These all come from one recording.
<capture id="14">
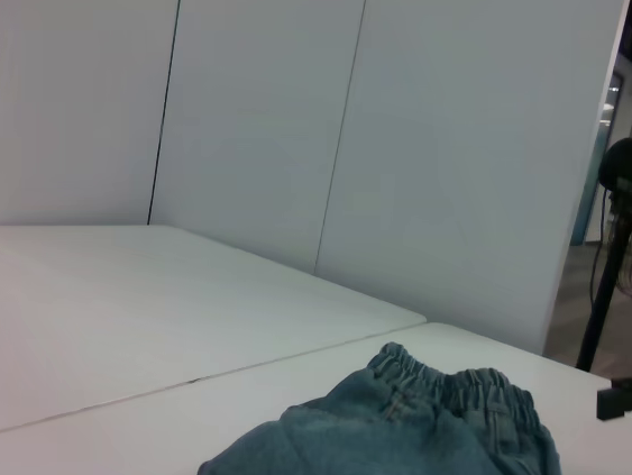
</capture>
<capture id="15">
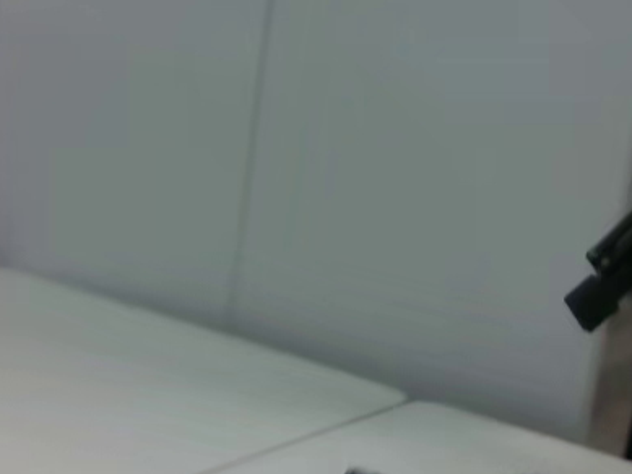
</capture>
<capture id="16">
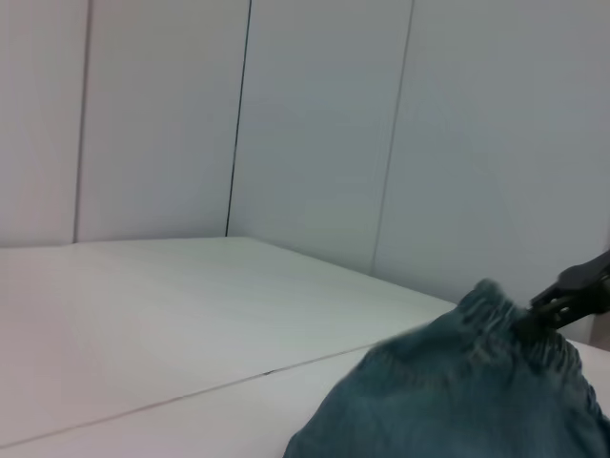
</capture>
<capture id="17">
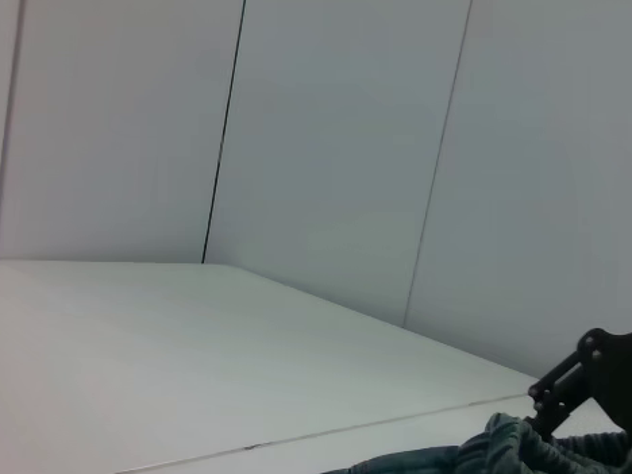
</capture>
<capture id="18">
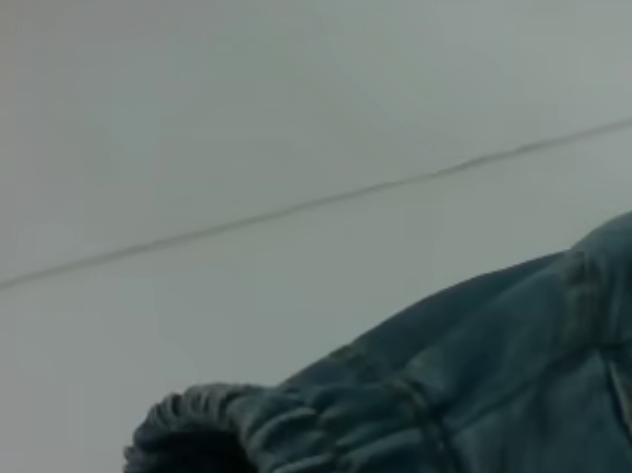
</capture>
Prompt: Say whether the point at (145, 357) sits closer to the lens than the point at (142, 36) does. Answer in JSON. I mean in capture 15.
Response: {"estimate": true}

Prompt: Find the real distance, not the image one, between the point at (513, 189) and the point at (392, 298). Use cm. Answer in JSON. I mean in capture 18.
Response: {"estimate_cm": 10.4}

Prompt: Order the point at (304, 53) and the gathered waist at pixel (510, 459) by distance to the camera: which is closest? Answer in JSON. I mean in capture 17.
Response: {"estimate": "gathered waist at pixel (510, 459)"}

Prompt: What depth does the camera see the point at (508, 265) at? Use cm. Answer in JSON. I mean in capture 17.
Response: {"estimate_cm": 103.7}

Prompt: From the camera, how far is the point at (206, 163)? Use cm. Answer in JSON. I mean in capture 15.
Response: {"estimate_cm": 110.1}

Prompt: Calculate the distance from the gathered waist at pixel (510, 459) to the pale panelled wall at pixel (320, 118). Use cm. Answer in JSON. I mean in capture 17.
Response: {"estimate_cm": 82.5}

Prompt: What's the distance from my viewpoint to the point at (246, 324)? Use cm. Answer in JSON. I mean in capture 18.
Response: {"estimate_cm": 41.6}

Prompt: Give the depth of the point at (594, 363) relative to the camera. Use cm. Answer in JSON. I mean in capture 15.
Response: {"estimate_cm": 93.9}

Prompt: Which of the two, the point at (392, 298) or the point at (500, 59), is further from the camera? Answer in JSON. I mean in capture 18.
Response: {"estimate": "point at (500, 59)"}

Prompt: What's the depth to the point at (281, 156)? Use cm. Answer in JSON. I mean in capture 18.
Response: {"estimate_cm": 53.6}

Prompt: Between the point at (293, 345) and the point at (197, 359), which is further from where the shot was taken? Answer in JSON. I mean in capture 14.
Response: {"estimate": "point at (293, 345)"}

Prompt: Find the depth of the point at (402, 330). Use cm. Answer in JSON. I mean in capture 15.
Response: {"estimate_cm": 101.3}

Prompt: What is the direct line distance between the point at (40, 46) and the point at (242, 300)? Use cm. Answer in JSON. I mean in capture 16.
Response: {"estimate_cm": 49.7}

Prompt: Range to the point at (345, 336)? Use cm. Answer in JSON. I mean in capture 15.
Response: {"estimate_cm": 104.2}

